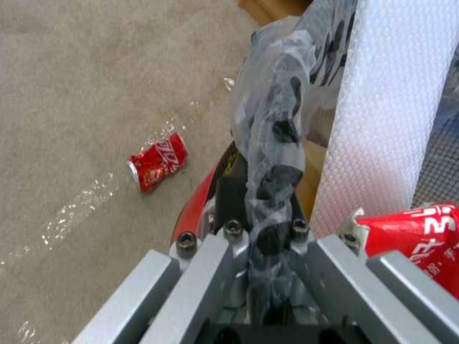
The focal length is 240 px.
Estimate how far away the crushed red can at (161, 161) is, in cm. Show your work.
Physical size: about 11.9 cm
Opposite edges: (135, 177), (186, 148)
Apparent size = sqrt((186 - 135)^2 + (177 - 148)^2) = 59 px
Depth = focal length * physical size / apparent size = 240 * 11.9 / 59 = 48.4 cm
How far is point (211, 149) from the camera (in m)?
0.605
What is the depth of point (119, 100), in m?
0.581
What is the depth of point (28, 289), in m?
0.400
